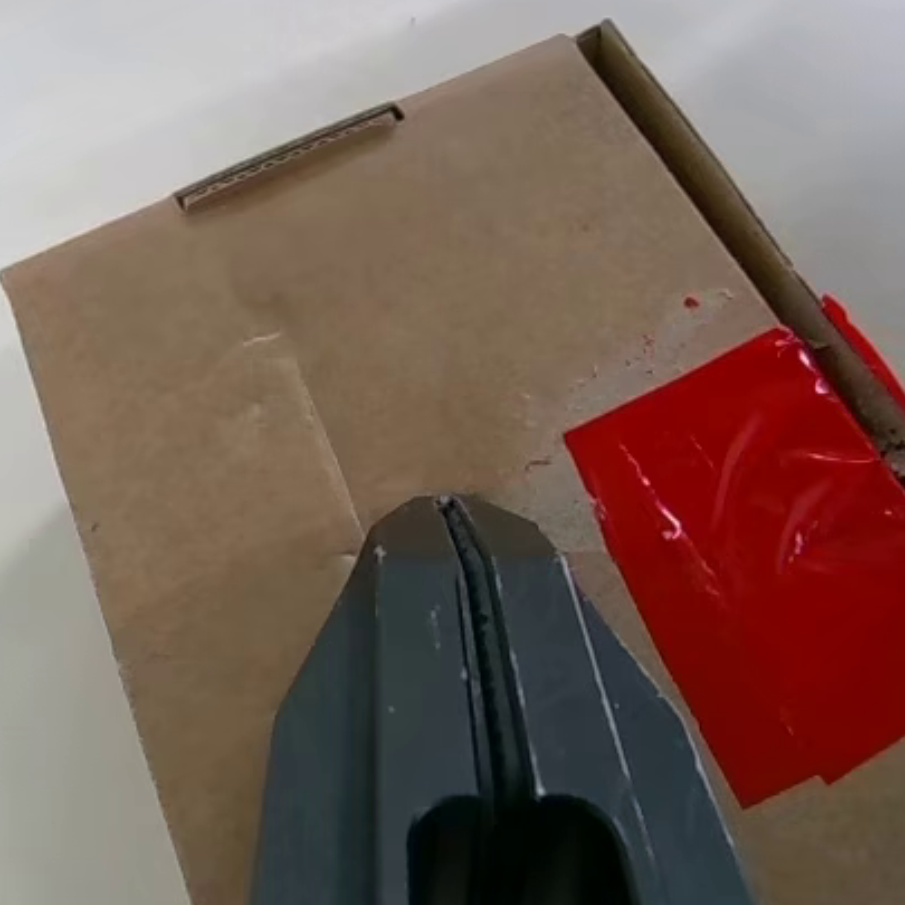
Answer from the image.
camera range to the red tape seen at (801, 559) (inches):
3.7
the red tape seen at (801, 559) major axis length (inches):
1.7
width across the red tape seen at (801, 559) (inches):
1.2
